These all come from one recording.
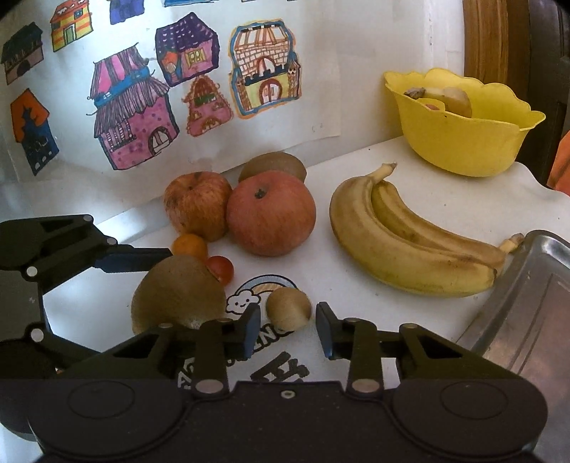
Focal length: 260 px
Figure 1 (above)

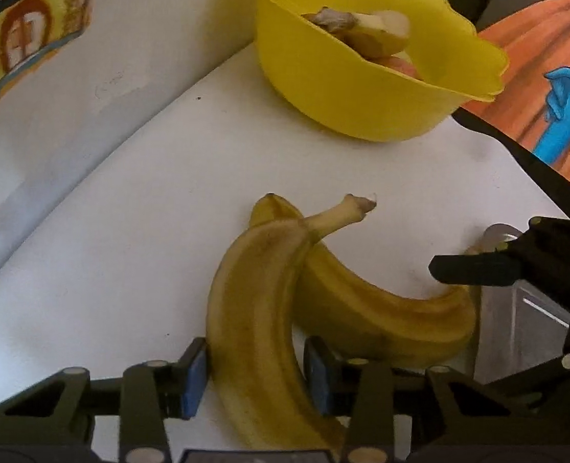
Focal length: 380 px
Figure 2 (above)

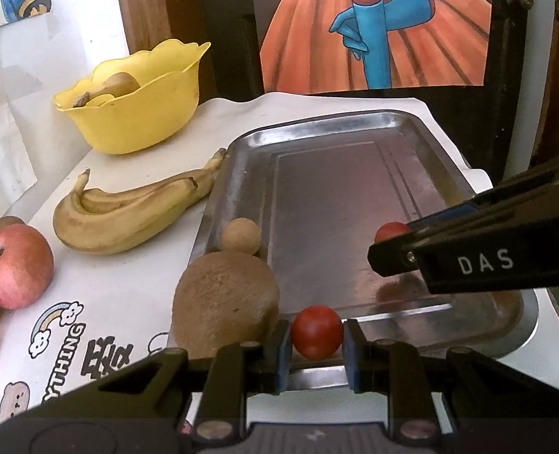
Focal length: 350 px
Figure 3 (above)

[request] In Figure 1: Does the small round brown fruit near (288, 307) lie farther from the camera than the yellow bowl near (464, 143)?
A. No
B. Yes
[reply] A
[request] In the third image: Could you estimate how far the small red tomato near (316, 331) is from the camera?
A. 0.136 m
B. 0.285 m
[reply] A
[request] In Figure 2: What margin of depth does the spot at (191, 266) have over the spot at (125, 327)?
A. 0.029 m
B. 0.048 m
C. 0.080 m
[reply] A
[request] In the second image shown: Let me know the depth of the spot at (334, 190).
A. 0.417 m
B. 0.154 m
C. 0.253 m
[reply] C
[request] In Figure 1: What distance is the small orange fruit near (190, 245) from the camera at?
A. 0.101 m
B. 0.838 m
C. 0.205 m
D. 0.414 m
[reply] C
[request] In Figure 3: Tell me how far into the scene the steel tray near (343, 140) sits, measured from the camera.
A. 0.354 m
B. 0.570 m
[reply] A
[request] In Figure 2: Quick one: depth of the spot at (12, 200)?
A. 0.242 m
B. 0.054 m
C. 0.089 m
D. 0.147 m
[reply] D
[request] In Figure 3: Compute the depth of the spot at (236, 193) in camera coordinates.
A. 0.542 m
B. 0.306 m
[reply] B
